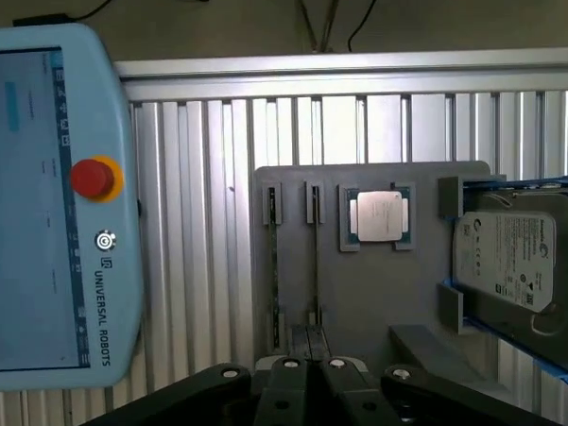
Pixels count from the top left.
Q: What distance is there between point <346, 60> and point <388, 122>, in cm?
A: 6.5
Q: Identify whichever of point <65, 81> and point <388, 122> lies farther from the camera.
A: point <388, 122>
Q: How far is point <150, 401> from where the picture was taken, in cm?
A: 8.4
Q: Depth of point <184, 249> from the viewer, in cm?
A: 33.6
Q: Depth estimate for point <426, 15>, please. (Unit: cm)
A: 115.1
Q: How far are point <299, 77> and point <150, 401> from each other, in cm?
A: 30.2
